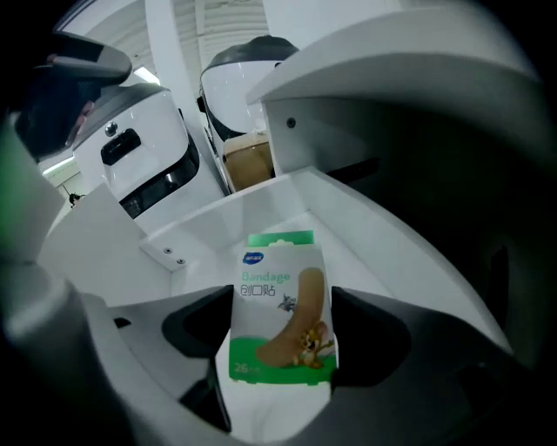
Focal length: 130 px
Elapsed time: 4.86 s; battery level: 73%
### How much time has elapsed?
The elapsed time is 4.86 s.

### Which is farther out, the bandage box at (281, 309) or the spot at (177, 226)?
the spot at (177, 226)

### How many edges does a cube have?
A cube has 12 edges.

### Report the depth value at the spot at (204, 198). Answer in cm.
61 centimeters

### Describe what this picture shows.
A gripper with dark fingertips holds a green and white bandage box with cartoon characters on it, with a white tray-like structure and white machines with dark panels behind it.

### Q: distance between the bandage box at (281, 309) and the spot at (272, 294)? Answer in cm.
1 centimeter

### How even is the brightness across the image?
It is uneven, with a bright middle and very dark corners and edges.

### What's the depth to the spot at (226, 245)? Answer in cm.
22 centimeters

